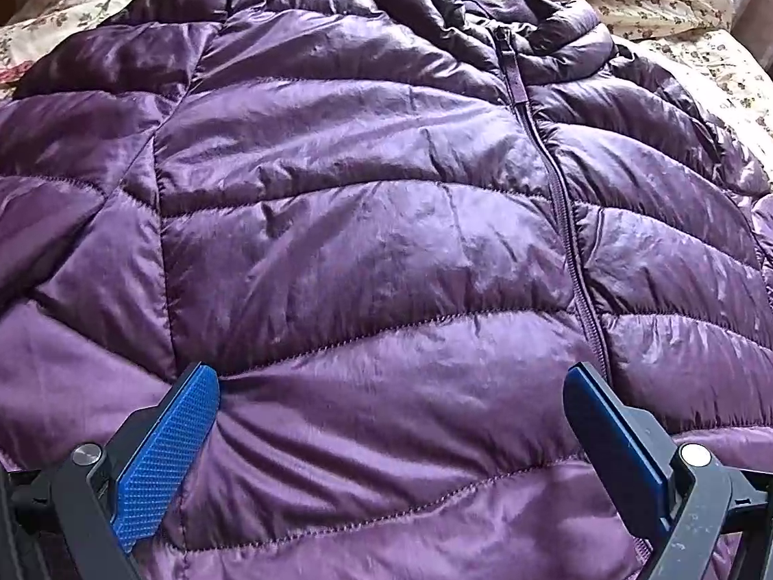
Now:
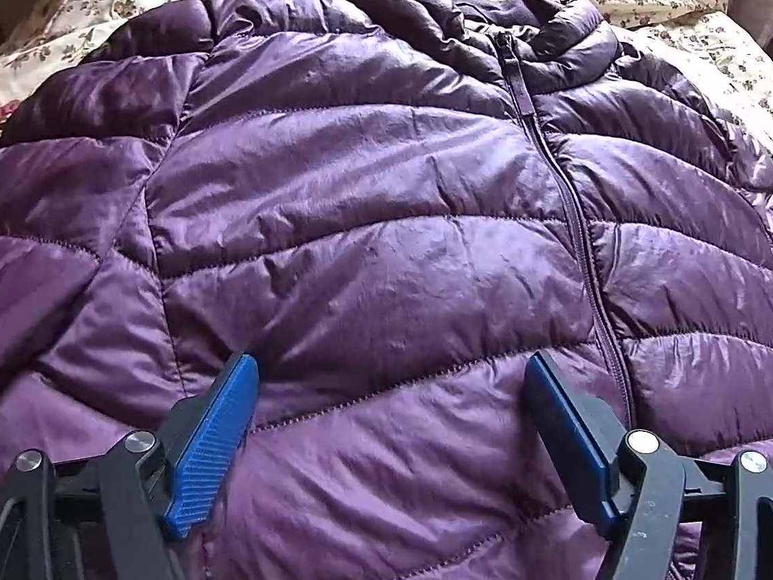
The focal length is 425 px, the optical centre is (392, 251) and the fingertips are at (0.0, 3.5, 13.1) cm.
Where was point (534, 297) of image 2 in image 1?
[517, 260]
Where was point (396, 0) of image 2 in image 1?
out of view
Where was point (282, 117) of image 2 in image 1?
[288, 84]
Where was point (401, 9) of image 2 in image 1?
out of view
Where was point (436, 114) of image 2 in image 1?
[433, 93]
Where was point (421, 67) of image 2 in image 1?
[421, 51]
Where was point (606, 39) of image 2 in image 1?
[602, 39]
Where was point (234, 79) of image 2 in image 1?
[245, 47]
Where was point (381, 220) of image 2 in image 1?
[375, 179]
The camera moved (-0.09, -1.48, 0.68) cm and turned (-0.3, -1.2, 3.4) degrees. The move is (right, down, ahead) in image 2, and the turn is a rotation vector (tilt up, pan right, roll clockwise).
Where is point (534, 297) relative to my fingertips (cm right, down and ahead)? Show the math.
Match in image 1: (517, 260)
Lens distortion: small
Without the rotation = (517, 260) rotated by (0.3, 1.2, -3.4) degrees = (527, 250)
Parallax in y = 250 - 297 = -47 px
Pixels from centre = 250 - 251 = -1 px
Depth = (focal length * move down - pixels from centre * move ahead) / parallax = (425 * (-1.48) - (-1) * 0.68) / (-47) = (-629 - (-0.68)) / (-47) = -628.32 / (-47) = 13.4 cm
Right of the camera: about 4.7 cm
Down from the camera: about 1.5 cm
Offset = (right, down, depth) - fingertips = (4.7, 1.5, 13.4) - (0.0, 3.5, 13.1) = (4.7, -2.0, 0.3) cm
Is that point where the fingertips would close? no
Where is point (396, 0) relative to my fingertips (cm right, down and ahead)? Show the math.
Match in image 1: out of view, so can't triangulate
Depth: about 20.1 cm
Right of the camera: about 0.2 cm
Down from the camera: about -13.6 cm
Offset = (right, down, depth) - fingertips = (0.2, -13.6, 20.1) - (0.0, 3.5, 13.1) = (0.2, -17.1, 7.0) cm
Is that point where the fingertips would close? no
